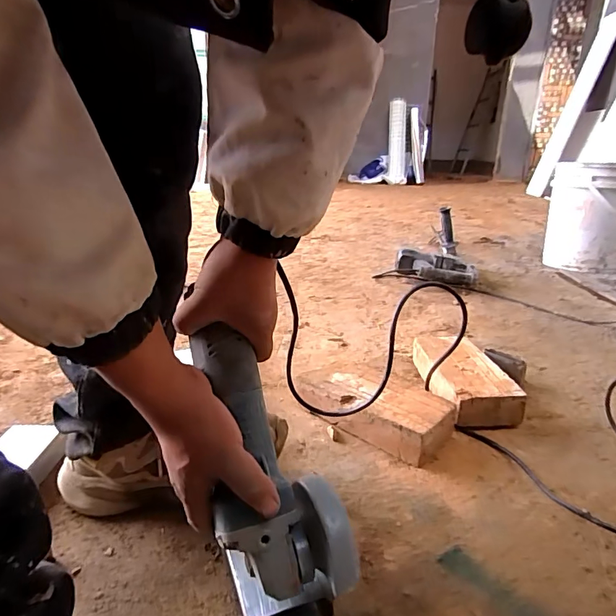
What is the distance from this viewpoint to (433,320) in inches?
45.19

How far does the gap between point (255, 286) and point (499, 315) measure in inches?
39.09

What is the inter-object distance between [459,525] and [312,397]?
28.1 cm

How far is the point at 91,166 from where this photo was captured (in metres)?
0.269

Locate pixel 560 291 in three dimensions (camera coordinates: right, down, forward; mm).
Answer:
(848, -55, 1472)

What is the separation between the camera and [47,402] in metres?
0.760

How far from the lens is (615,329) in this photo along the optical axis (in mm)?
1111

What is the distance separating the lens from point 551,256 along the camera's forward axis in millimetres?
1595

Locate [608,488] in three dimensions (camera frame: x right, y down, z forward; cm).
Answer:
(41.4, 24.8, 60.2)

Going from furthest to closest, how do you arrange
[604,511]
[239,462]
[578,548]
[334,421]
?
[334,421]
[604,511]
[578,548]
[239,462]

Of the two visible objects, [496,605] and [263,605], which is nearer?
[263,605]

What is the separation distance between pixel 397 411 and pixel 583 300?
1051 millimetres

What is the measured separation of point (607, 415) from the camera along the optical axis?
728 millimetres

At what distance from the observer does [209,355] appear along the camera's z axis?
379 mm

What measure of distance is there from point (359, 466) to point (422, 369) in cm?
30.5

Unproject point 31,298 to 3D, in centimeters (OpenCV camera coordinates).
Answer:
(-15.9, -0.6, 25.2)

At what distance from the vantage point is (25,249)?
0.241 m

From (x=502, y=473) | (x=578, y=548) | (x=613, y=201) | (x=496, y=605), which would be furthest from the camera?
(x=613, y=201)

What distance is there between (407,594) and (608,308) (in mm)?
1201

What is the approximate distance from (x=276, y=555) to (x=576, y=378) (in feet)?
2.524

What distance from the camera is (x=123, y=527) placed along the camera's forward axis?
50.9 centimetres

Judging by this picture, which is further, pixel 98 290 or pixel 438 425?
pixel 438 425

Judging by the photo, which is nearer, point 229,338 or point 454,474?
point 229,338
